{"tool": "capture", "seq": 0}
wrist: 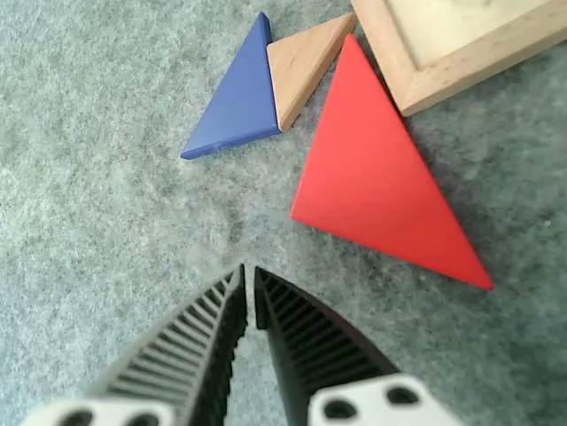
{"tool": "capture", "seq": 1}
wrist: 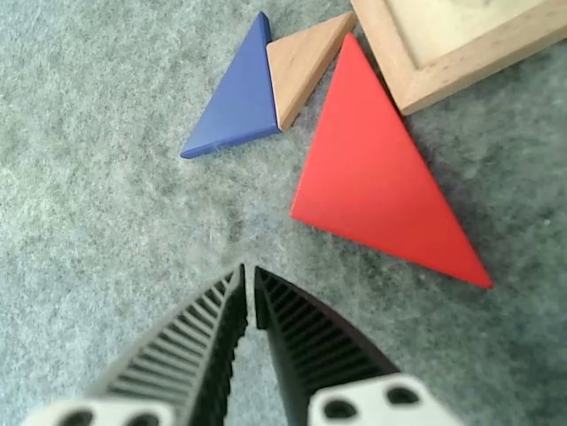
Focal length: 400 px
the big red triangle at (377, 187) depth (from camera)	11.8 centimetres
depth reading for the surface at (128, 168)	16.2 centimetres
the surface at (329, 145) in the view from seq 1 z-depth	12.4 centimetres
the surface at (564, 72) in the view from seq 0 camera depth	10.9 centimetres
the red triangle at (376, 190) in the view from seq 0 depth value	11.8 centimetres
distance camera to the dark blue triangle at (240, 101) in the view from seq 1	13.8 centimetres
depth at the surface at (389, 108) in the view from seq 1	11.9 centimetres
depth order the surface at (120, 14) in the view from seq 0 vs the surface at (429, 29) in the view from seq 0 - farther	The surface at (120, 14) in the view from seq 0
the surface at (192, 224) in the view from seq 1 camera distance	14.8 centimetres
